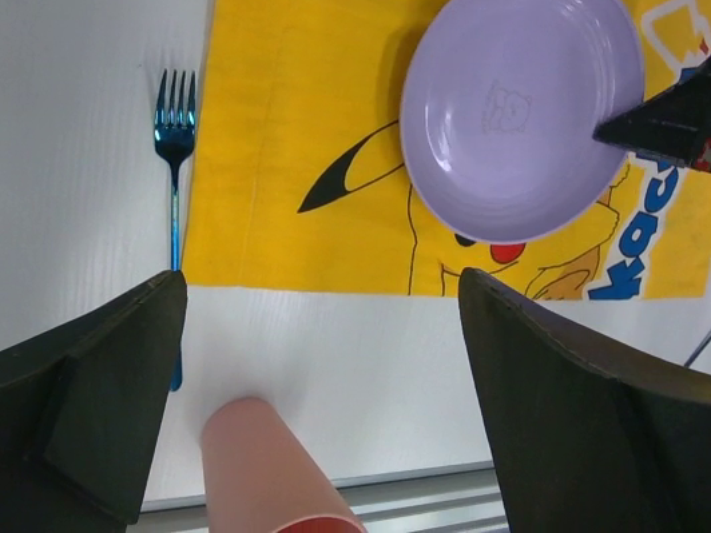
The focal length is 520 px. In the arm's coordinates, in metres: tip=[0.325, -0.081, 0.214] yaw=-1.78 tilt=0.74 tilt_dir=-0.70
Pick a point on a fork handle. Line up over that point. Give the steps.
Fork handle: at (174, 178)
Spot straight below the gripper: (196, 177)
Error right in the picture ≈ -0.014 m
Error up in the picture ≈ 0.001 m
Picture right, in the arm's axes = (cos(yaw), sin(yaw)) = (cos(-1.78), sin(-1.78)) = (-0.208, -0.978)
Picture up, in the arm's axes = (-sin(yaw), cos(yaw)) = (0.978, -0.208)
Move = error right * picture right + error up * picture up = -0.014 * (-0.208, -0.978) + 0.001 * (0.978, -0.208) = (0.004, 0.013) m
Target = tip + move = (0.325, -0.081) + (0.004, 0.013) = (0.329, -0.068) m
Length of the move = sqrt(0.004^2 + 0.013^2) = 0.014 m
Lined up before moving (within 0.02 m)? 0.014 < 0.02, so yes
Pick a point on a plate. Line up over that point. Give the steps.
Plate: at (528, 59)
Spot straight below the gripper: (196, 177)
Error right in the picture ≈ 0.254 m
Error up in the picture ≈ 0.075 m
Picture right, in the arm's axes = (cos(yaw), sin(yaw)) = (cos(-1.78), sin(-1.78)) = (-0.208, -0.978)
Picture up, in the arm's axes = (-sin(yaw), cos(yaw)) = (0.978, -0.208)
Move = error right * picture right + error up * picture up = 0.254 * (-0.208, -0.978) + 0.075 * (0.978, -0.208) = (0.021, -0.264) m
Target = tip + move = (0.325, -0.081) + (0.021, -0.264) = (0.346, -0.345) m
Length of the move = sqrt(0.021^2 + (-0.264)^2) = 0.265 m
Lined up before moving (within 0.02 m)? 0.265 >= 0.02, so no
